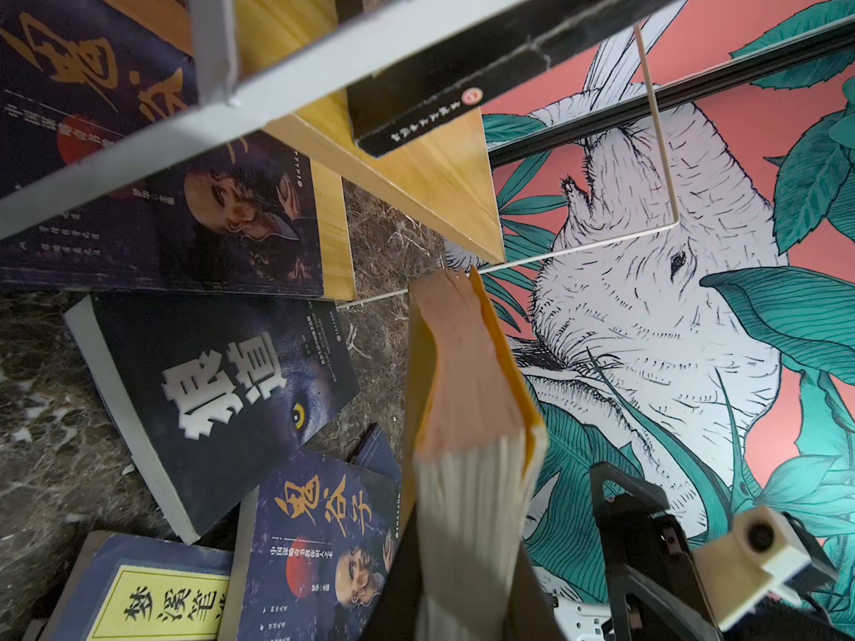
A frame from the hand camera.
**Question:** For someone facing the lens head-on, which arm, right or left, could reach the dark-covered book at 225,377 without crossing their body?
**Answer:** Right.

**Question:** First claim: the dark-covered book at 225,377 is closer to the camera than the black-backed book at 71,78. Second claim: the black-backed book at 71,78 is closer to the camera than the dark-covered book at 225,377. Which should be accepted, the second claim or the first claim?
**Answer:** The second claim.

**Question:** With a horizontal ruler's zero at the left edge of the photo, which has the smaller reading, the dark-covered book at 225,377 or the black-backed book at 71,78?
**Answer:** The black-backed book.

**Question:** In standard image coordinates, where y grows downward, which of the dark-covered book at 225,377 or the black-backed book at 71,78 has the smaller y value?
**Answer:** The black-backed book.

